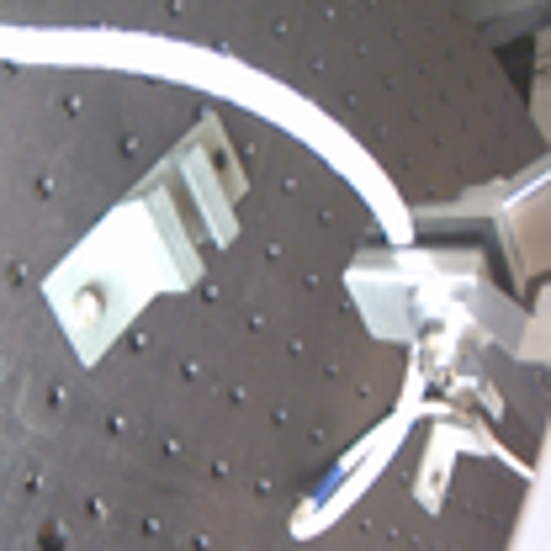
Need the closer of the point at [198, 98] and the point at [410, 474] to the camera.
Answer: The point at [198, 98], it seems.
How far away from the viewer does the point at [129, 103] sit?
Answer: About 0.197 m from the camera.
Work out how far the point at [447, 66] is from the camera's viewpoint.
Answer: It's roughly 0.326 m from the lens.
